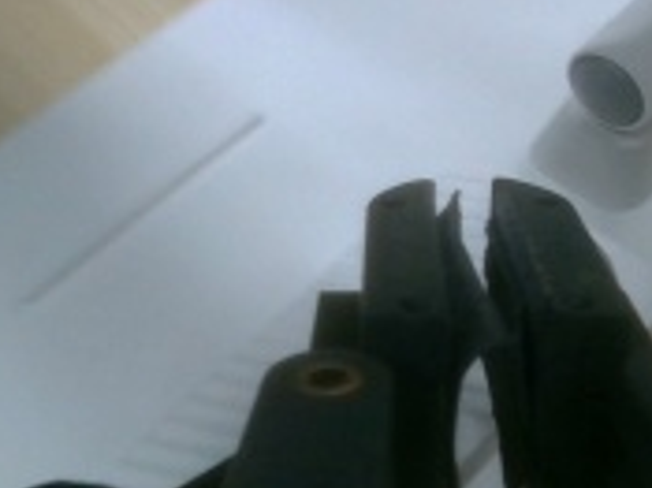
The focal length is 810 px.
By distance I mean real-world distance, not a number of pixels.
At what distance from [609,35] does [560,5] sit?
0.05m

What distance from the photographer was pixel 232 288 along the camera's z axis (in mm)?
141

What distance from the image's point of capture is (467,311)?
0.273ft

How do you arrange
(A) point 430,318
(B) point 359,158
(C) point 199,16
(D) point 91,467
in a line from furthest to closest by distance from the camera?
1. (C) point 199,16
2. (B) point 359,158
3. (D) point 91,467
4. (A) point 430,318

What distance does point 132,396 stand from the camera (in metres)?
0.13

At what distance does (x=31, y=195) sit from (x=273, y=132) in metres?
0.05

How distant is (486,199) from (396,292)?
0.07m

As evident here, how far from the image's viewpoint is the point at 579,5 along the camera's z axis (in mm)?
166

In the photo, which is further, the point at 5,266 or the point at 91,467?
the point at 5,266

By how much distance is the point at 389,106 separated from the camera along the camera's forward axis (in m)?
0.16

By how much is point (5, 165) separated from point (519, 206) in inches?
4.48

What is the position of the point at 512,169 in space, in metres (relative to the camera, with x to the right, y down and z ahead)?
(0.034, -0.014, 0.145)

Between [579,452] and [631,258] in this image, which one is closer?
[579,452]

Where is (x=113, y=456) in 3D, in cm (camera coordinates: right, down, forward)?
(-3.2, 3.2, 12.9)

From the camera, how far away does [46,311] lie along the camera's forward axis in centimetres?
14.6

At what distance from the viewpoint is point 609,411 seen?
0.07 metres

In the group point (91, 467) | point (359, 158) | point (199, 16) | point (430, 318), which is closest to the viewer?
point (430, 318)

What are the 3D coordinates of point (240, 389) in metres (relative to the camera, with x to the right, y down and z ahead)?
(-0.013, 0.022, 0.129)

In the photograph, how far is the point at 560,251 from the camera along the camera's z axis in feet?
0.28

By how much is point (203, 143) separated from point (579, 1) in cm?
8.4

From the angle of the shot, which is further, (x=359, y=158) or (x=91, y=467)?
(x=359, y=158)

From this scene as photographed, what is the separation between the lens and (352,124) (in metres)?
0.16

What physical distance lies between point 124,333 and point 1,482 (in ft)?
0.09
